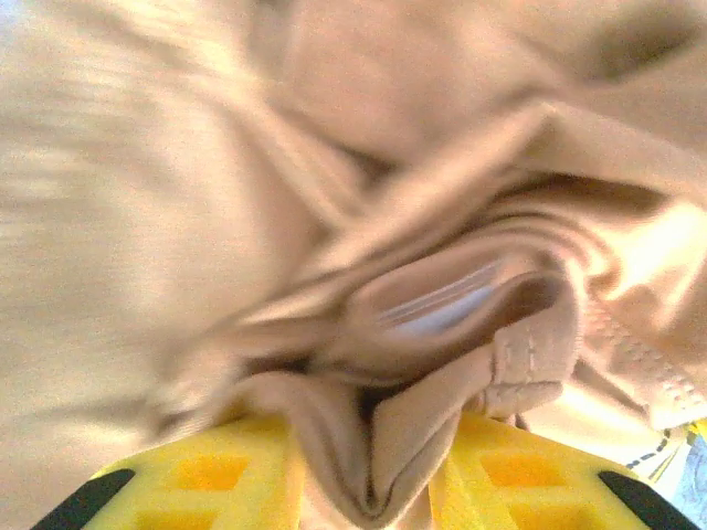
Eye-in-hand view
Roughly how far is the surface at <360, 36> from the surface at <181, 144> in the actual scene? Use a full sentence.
The 3D distance between the surface at <360, 36> and the surface at <181, 144> comes to 4.0 cm.

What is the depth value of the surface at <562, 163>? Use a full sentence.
The picture puts the surface at <562, 163> at a depth of 9.2 cm.

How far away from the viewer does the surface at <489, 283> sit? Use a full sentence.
The estimated depth of the surface at <489, 283> from the camera is 8.6 cm.

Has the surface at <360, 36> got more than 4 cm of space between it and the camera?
Yep

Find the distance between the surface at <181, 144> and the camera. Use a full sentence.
The camera sees the surface at <181, 144> at a depth of 7.4 cm.

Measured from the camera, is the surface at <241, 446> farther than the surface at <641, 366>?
Nope

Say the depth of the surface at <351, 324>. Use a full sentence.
In camera coordinates, the surface at <351, 324> has a depth of 8.7 cm.

